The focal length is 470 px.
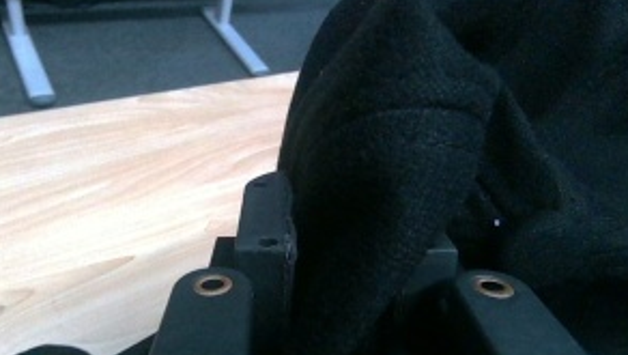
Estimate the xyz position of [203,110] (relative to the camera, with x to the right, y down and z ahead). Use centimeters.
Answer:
(-12.1, -7.2, 50.5)

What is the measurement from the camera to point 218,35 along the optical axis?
180.7 cm

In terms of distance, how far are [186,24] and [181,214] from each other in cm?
159.8

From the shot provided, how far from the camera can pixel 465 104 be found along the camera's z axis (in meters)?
0.08

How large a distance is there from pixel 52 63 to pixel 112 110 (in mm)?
1187

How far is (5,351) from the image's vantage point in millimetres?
272

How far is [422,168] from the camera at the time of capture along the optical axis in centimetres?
7.8

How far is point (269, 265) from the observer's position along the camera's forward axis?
0.08m

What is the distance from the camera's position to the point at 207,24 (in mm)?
1852

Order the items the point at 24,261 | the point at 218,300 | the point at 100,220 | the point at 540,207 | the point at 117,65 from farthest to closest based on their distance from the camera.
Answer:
1. the point at 117,65
2. the point at 100,220
3. the point at 24,261
4. the point at 540,207
5. the point at 218,300

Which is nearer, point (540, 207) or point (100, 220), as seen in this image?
point (540, 207)

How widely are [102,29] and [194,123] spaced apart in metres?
1.40

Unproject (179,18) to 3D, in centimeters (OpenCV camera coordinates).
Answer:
(-53.3, -62.8, 183.7)

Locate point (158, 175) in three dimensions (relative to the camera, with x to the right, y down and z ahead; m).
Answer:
(-0.143, -0.002, 0.418)

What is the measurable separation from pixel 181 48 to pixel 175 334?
1.75 m

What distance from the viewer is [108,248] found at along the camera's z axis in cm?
34.8

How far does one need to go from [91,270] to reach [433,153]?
320mm

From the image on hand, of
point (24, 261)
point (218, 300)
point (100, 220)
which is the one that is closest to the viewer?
point (218, 300)

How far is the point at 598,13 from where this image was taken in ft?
0.39

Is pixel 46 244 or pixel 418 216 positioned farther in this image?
pixel 46 244

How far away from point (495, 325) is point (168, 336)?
4.4cm

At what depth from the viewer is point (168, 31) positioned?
1.75 meters

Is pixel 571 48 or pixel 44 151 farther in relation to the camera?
pixel 44 151
